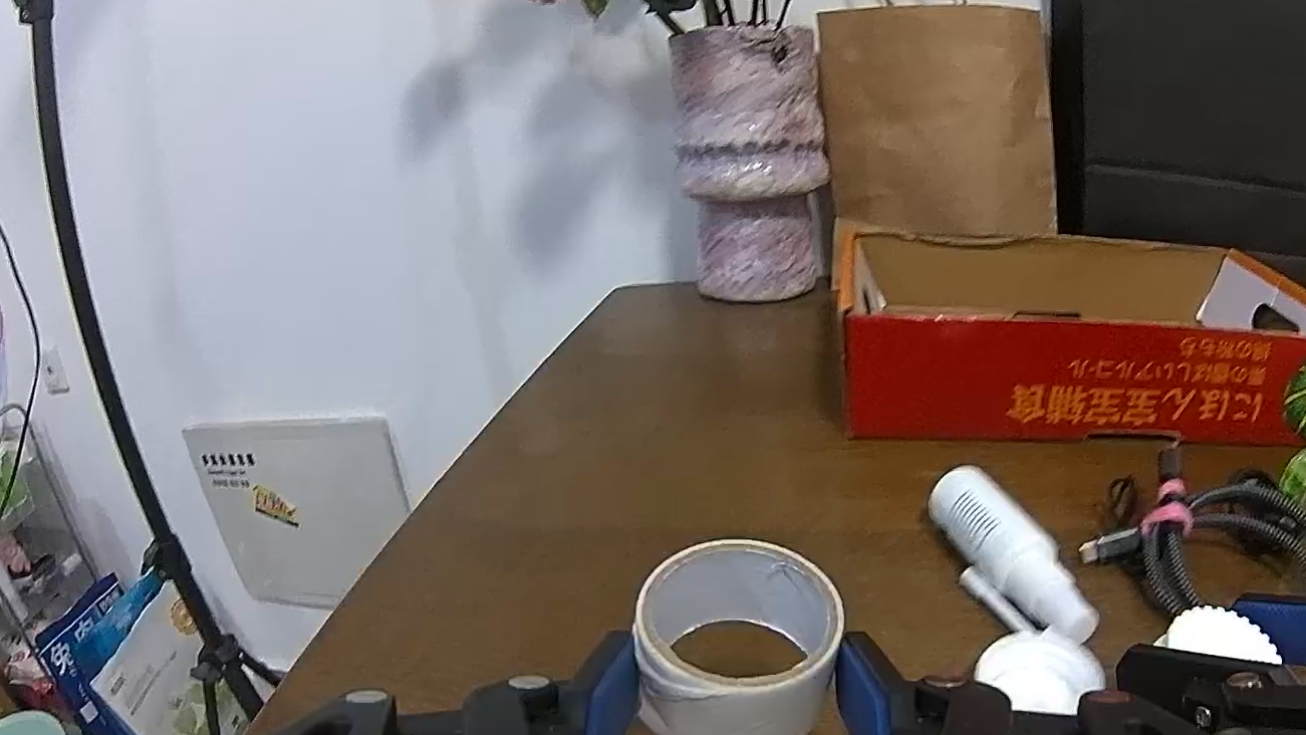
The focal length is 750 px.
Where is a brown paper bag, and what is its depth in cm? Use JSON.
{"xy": [936, 96], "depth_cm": 58.4}
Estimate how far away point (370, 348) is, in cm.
84.1
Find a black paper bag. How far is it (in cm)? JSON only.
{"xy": [1187, 73], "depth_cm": 49.2}
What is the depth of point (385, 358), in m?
0.84
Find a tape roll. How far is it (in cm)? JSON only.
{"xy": [769, 585], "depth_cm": 16.9}
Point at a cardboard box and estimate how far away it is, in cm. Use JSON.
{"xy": [1064, 336], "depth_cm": 35.0}
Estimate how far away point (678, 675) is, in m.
0.14
